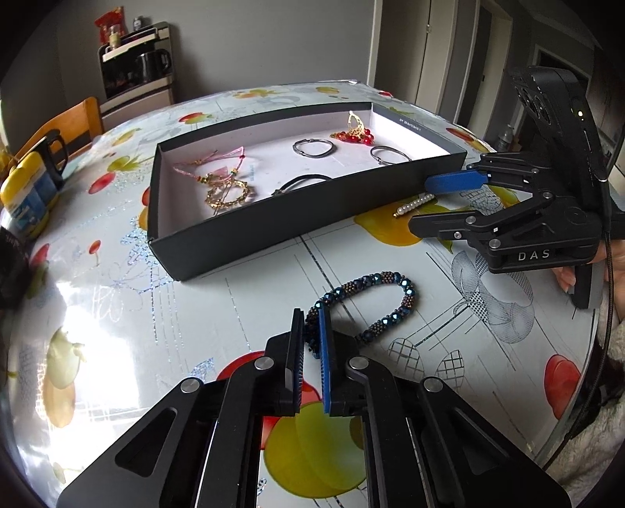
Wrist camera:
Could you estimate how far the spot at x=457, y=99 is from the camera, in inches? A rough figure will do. 68 in
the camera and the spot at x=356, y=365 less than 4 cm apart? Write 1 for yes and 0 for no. 0
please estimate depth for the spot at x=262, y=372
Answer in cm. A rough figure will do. 7 cm
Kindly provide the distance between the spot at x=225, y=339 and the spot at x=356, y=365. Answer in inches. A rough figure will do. 3 in
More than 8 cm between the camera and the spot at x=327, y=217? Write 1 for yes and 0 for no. 1
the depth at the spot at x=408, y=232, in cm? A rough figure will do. 18 cm
